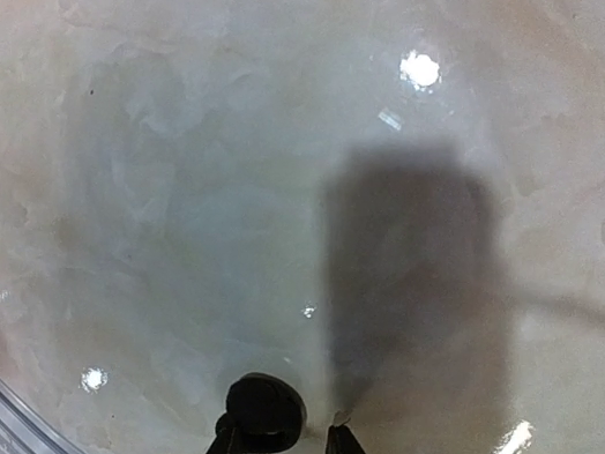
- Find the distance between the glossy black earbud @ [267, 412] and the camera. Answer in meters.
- I'd estimate 0.098 m.
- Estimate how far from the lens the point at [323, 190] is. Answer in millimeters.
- Roughly 89 mm.
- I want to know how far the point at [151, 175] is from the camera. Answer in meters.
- The point at [151, 175] sits about 0.101 m away.
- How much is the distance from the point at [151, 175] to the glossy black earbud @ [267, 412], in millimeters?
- Estimated: 72 mm.
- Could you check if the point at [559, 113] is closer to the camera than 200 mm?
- Yes.
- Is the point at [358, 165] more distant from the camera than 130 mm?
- No.
